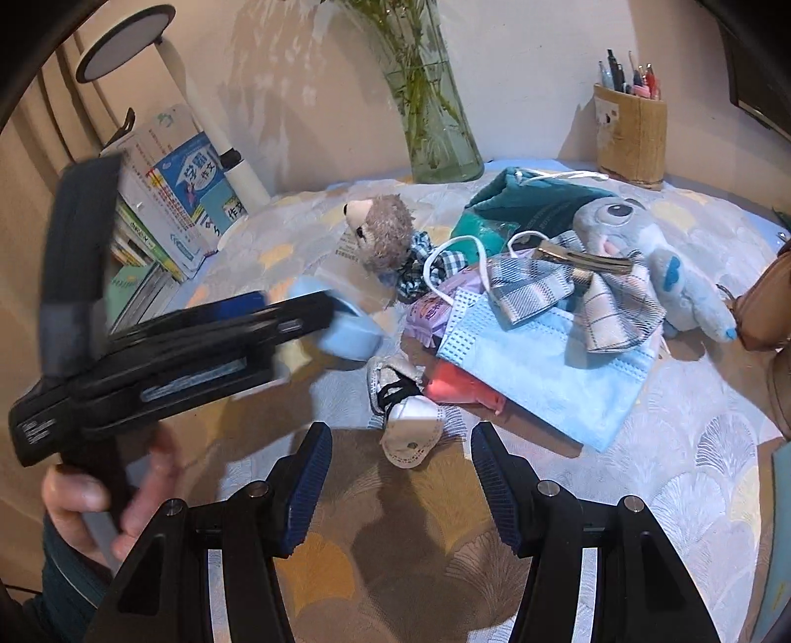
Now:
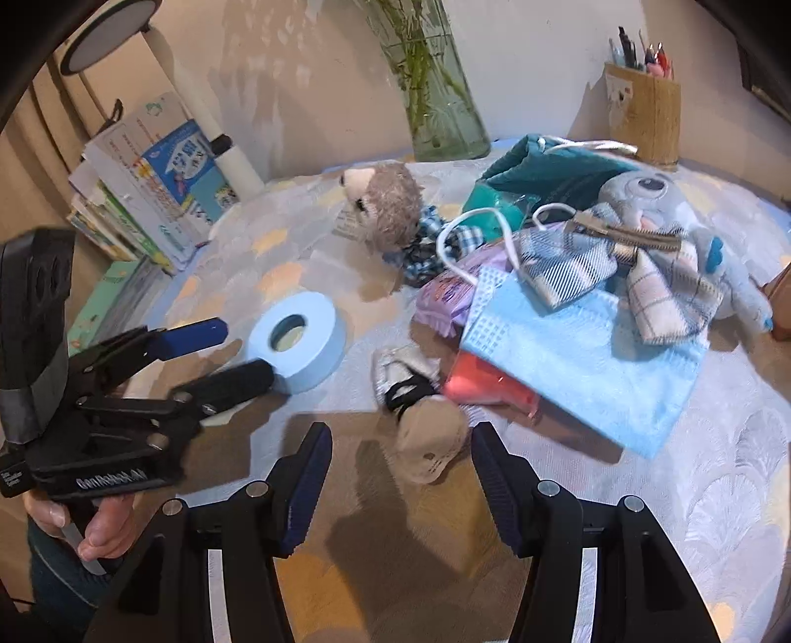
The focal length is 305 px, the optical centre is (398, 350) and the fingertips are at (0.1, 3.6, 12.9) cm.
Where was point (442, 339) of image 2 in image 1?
[425, 349]
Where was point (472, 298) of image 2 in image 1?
[449, 316]
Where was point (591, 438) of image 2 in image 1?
[550, 434]
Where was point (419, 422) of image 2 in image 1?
[405, 417]
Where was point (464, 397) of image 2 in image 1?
[444, 398]
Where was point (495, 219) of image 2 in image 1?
[475, 246]
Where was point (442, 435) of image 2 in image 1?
[423, 428]
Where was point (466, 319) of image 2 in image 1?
[444, 333]
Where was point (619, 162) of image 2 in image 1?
[593, 189]
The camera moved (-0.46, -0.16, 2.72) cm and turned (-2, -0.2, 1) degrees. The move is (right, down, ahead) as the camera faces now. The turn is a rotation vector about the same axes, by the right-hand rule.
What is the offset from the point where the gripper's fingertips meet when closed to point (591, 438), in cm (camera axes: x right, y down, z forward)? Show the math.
Same point in image 1: (550, 434)
Lens distortion: too large to triangulate
Depth ≈ 11.2 cm
Right of the camera ≈ 8.5 cm
Down from the camera ≈ 3.9 cm
Offset = (right, down, depth) - fingertips = (8.5, 3.9, 11.2) - (0.1, 3.6, 12.9) = (8.4, 0.3, -1.7) cm
Would closing now pinch that exact spot? no
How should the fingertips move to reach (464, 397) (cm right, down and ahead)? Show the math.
Same point in image 1: (444, 398)
Lens distortion: too large to triangulate
Depth ≈ 12.8 cm
Right of the camera = (x - centre x) × depth / focal length = (464 - 398) × 12.8 / 305 = 2.8 cm
Down from the camera = (y - centre y) × depth / focal length = (397 - 350) × 12.8 / 305 = 2.0 cm
Offset = (right, down, depth) - fingertips = (2.8, 2.0, 12.8) - (0.1, 3.6, 12.9) = (2.7, -1.6, -0.1) cm
Would closing now pinch that exact spot? maybe
